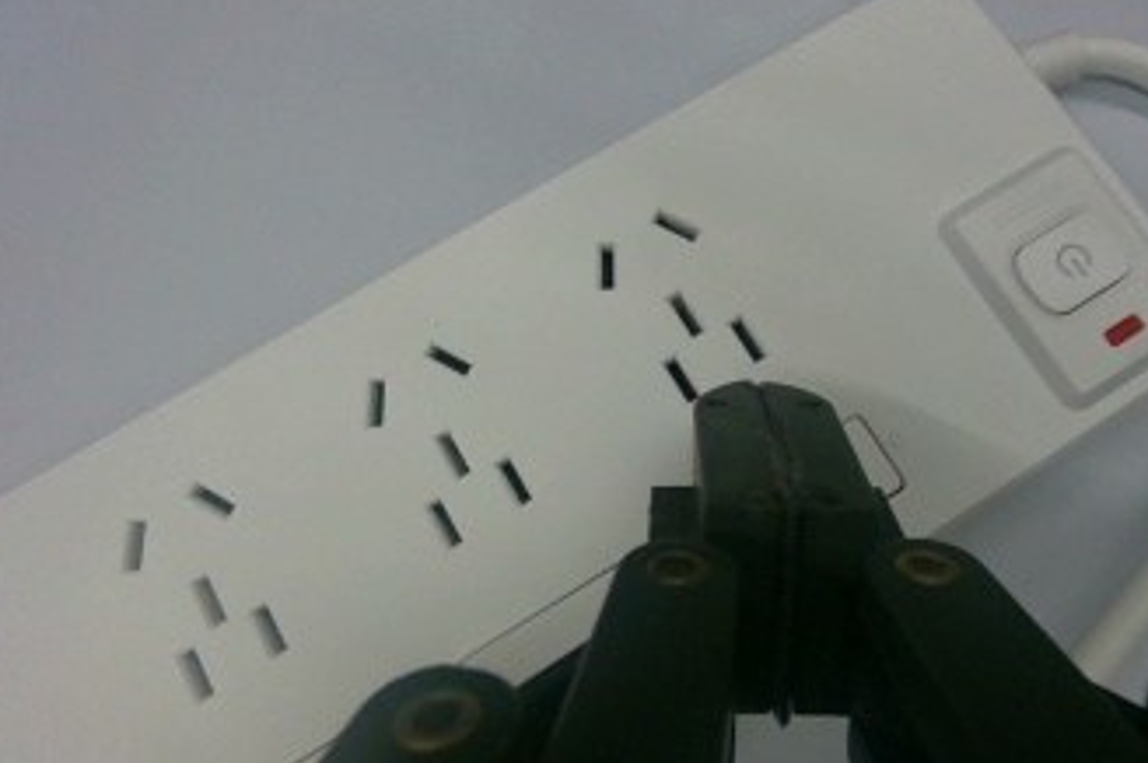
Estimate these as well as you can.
> How far should the jaws open to grab the power button near (1072, 257)?
I'd put it at 1.7 centimetres.
> distance from camera to the power button near (1072, 257)?
It's 12.5 centimetres away.
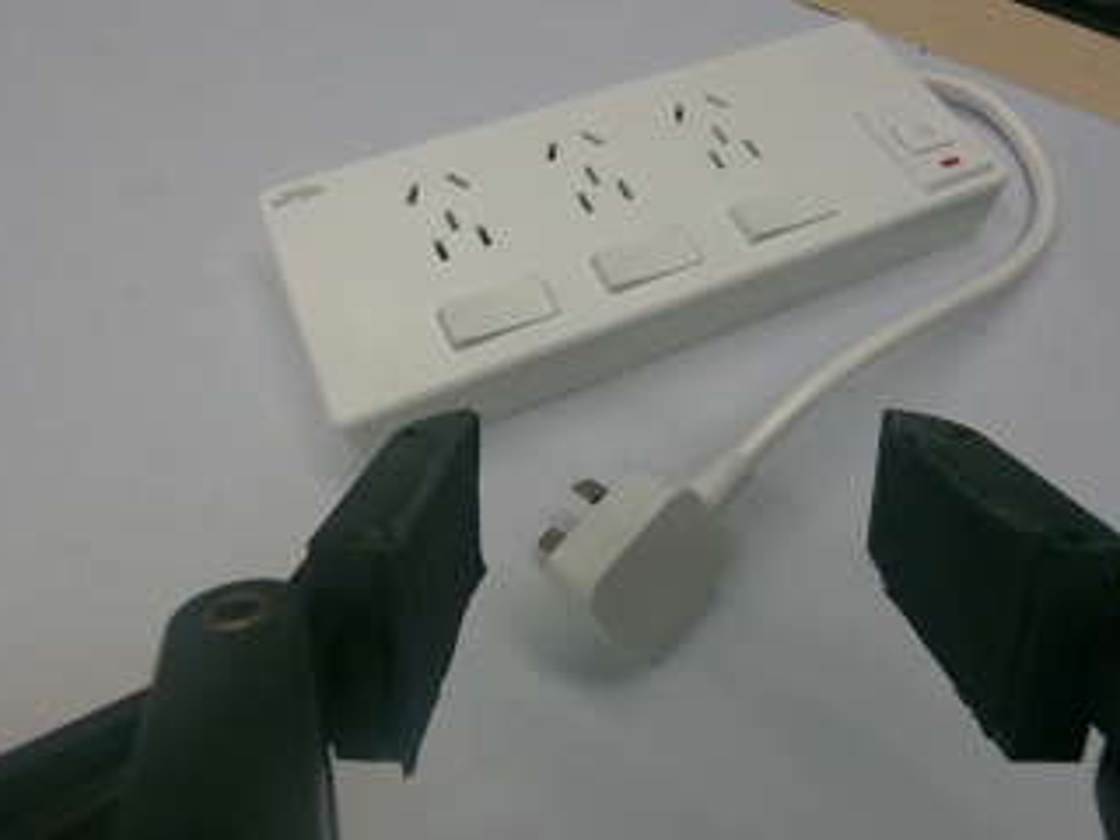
> distance from camera to the power strip near (530, 253)?
It's 21.3 centimetres away.
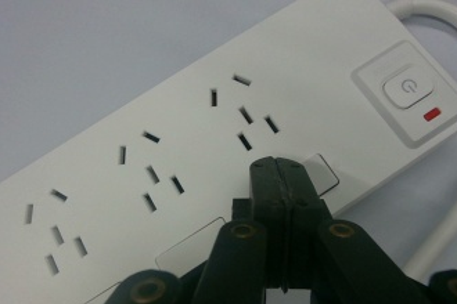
> distance from camera to the power strip near (324, 93)?
It's 12.2 centimetres away.
